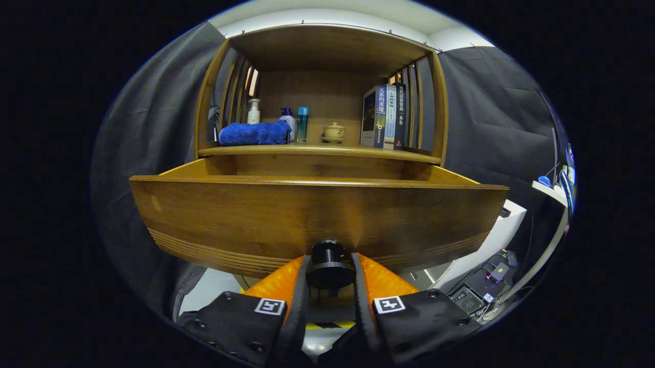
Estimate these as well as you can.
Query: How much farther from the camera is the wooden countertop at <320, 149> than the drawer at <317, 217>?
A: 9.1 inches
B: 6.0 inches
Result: B
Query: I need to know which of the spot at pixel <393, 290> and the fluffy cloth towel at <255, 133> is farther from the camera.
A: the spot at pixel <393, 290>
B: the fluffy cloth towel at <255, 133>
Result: B
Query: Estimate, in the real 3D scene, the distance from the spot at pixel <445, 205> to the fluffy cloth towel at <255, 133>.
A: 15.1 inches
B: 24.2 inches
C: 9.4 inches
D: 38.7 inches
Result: A
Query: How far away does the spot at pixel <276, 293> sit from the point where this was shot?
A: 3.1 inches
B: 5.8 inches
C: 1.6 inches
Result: A
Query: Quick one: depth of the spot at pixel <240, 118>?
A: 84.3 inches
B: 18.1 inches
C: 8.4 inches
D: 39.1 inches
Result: B
